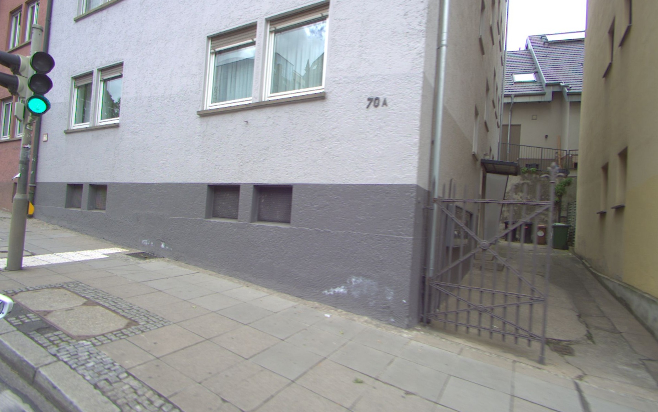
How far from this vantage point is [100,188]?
7821mm

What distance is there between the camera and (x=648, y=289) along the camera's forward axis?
5362 millimetres

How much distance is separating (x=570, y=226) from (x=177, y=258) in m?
15.5

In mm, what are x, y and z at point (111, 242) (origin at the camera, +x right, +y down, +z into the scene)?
(-4663, 558, 7199)

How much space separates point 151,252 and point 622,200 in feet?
32.3

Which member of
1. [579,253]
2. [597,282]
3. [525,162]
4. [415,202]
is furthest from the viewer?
[525,162]

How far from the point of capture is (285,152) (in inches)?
199

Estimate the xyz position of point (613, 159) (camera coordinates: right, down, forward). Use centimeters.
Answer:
(658, -124, 786)

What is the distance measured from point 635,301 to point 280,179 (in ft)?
20.5

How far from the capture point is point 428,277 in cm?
434

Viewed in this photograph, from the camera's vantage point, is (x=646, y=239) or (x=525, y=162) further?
(x=525, y=162)

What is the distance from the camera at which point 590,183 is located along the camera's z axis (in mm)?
10439

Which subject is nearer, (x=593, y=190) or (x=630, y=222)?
(x=630, y=222)

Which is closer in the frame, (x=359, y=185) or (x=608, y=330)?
(x=359, y=185)

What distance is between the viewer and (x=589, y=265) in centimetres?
990

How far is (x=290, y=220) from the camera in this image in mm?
5083

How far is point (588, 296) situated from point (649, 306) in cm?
213

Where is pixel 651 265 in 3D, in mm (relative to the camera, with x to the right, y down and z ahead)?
(5014, 750, 5283)

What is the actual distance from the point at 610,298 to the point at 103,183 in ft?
36.2

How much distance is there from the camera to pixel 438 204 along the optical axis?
14.1 feet

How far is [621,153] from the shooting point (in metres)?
7.28

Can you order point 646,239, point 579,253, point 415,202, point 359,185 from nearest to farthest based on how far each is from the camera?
point 415,202 → point 359,185 → point 646,239 → point 579,253

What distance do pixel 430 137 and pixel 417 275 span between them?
1.73 m
